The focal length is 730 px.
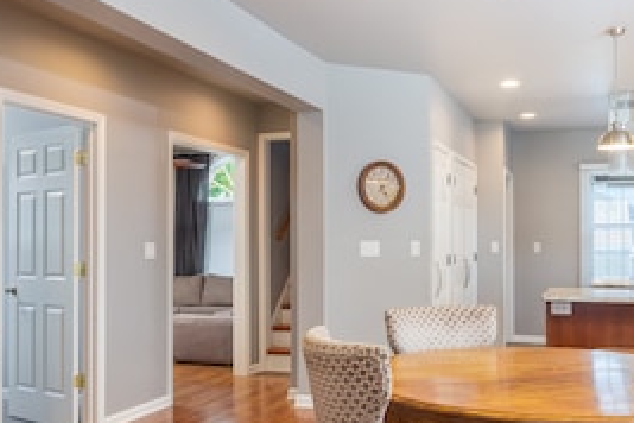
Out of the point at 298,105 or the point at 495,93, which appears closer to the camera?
the point at 298,105

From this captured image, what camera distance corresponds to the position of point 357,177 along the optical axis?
540 centimetres

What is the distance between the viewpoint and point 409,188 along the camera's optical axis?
5.39 m

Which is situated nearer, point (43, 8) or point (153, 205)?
point (43, 8)

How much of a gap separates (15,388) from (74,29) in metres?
2.40

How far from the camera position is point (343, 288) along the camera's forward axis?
17.5ft

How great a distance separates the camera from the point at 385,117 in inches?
215

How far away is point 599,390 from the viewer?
6.82 ft

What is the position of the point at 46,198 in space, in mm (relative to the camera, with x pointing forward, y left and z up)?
(5003, 1732, 62)

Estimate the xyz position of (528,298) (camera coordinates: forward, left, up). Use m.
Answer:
(8.22, -2.50, -1.02)

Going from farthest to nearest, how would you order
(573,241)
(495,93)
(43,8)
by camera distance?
(573,241), (495,93), (43,8)

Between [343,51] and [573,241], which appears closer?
[343,51]

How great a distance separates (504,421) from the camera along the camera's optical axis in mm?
1793

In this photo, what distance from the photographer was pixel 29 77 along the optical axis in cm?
433

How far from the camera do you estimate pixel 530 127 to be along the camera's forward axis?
26.4 ft

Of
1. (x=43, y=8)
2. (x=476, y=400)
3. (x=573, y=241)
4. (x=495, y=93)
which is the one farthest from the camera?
(x=573, y=241)

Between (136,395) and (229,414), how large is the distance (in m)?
0.64

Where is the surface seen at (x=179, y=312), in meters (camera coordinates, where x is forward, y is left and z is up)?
(7.80, 1.41, -1.09)

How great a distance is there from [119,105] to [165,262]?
45.2 inches

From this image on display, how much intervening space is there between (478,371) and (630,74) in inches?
154

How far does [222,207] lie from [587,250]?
4285mm

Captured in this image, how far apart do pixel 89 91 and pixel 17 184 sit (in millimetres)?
961

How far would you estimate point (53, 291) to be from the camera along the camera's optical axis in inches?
193
